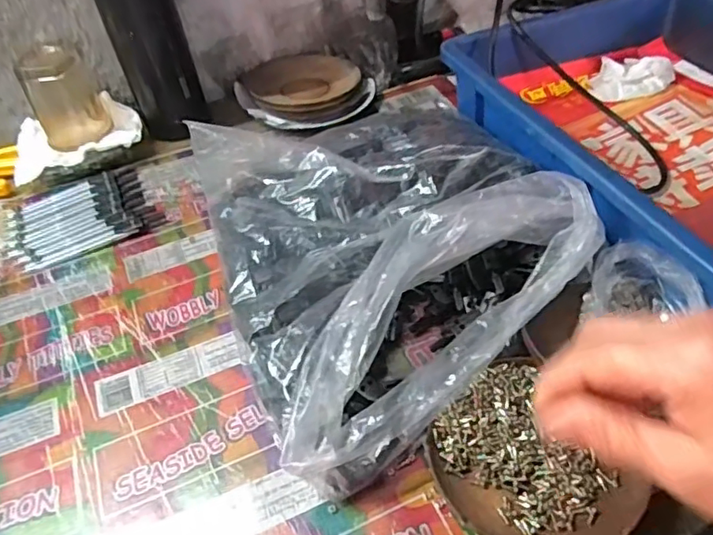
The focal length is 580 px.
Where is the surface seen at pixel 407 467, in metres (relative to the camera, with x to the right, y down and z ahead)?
(0.030, 0.114, 0.331)

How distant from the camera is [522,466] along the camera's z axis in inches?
12.32

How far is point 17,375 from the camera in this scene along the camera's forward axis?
1.320 ft

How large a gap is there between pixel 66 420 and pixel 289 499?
0.156 m

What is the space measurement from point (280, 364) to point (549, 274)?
17.9 cm

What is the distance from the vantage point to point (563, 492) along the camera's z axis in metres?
0.300

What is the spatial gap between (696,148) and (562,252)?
23.8 cm

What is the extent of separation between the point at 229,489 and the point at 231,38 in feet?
1.534

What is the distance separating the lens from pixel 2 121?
0.569 meters

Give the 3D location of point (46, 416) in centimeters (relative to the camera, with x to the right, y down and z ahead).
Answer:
(-19.5, 9.4, 37.8)

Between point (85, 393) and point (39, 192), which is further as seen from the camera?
point (39, 192)

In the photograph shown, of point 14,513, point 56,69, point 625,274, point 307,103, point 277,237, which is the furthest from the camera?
point 307,103

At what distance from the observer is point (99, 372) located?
0.398 meters

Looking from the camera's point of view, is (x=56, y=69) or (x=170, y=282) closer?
(x=170, y=282)

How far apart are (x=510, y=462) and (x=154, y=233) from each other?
33.8 cm

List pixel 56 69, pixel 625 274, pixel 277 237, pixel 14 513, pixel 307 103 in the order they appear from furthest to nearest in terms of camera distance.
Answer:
pixel 307 103, pixel 56 69, pixel 277 237, pixel 625 274, pixel 14 513

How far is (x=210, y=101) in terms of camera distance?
653mm

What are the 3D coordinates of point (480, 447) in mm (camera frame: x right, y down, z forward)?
(69, 99, 319)

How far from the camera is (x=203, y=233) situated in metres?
0.494

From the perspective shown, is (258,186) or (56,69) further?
(56,69)

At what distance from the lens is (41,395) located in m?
0.388

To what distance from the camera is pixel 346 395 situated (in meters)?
0.341

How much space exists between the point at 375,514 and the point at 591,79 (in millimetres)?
495
